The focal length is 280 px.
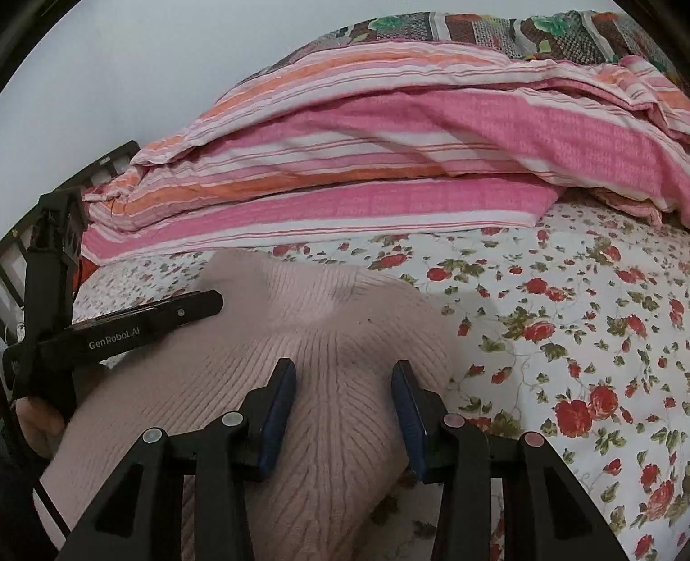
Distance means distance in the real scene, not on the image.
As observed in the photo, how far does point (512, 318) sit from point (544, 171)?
187 millimetres

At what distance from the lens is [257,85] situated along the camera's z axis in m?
0.340

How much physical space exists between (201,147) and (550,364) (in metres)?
0.532

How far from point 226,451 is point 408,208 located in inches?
10.67

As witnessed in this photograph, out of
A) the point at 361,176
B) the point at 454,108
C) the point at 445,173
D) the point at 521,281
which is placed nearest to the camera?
the point at 521,281

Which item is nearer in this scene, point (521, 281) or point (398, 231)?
point (521, 281)

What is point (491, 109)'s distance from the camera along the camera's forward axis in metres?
0.213

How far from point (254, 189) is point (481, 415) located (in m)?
0.404

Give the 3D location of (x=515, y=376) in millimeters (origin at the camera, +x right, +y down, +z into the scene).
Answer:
(90, 49, 120)

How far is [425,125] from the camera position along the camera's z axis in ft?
0.831

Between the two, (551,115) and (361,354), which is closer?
(361,354)

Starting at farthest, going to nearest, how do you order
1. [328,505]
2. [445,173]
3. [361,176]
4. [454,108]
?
1. [361,176]
2. [445,173]
3. [454,108]
4. [328,505]

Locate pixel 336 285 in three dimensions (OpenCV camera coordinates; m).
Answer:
(-0.006, 0.003, 0.195)

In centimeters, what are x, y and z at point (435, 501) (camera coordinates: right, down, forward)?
(3.7, 8.9, 8.2)

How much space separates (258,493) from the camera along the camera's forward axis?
67mm

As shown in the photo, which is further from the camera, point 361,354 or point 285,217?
point 285,217

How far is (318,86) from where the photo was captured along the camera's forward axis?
0.276m

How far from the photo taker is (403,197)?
294 millimetres

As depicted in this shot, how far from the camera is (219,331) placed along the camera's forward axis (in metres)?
0.172

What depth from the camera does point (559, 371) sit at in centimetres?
11.1

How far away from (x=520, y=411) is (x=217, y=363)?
16.3 cm

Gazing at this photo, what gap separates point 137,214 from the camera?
1.763ft

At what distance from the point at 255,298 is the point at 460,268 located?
0.161 metres
